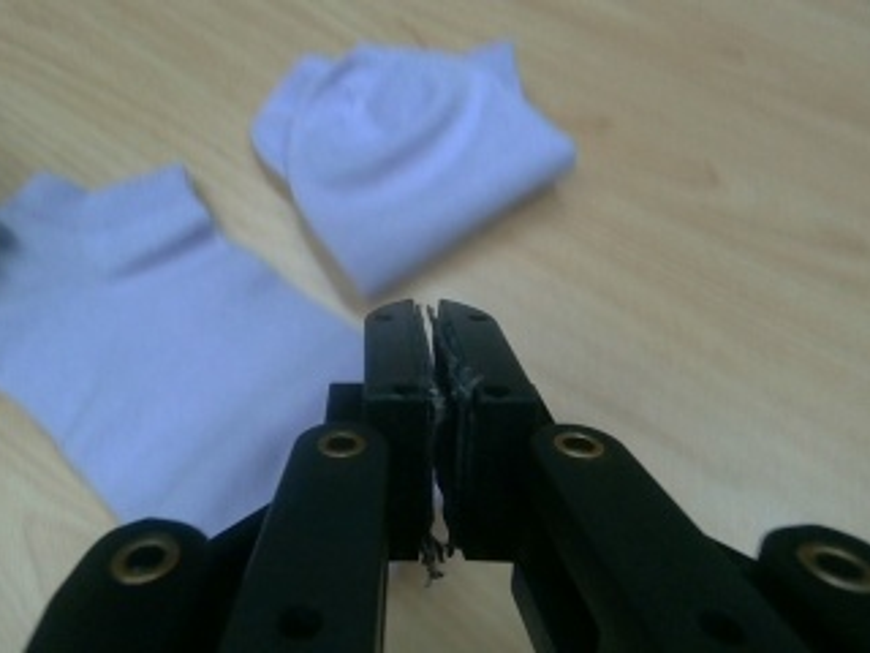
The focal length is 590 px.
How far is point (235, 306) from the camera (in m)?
0.185
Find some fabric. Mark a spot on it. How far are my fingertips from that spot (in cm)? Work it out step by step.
Where the fingertips would meet: at (412, 371), depth: about 11.2 cm
Fabric: at (164, 355), depth: about 17.8 cm
Ahead = object depth - fingertip depth = 17.8 - 11.2 = 6.6 cm
Right of the fingertips: about -7.0 cm
Down from the fingertips: about 0.0 cm
Straight-line distance = sqrt(ahead^2 + right^2 + down^2) = sqrt(6.6^2 + (-7.0)^2 + 0.0^2) = 9.6 cm
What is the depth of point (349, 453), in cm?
7.2
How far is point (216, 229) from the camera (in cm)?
19.7
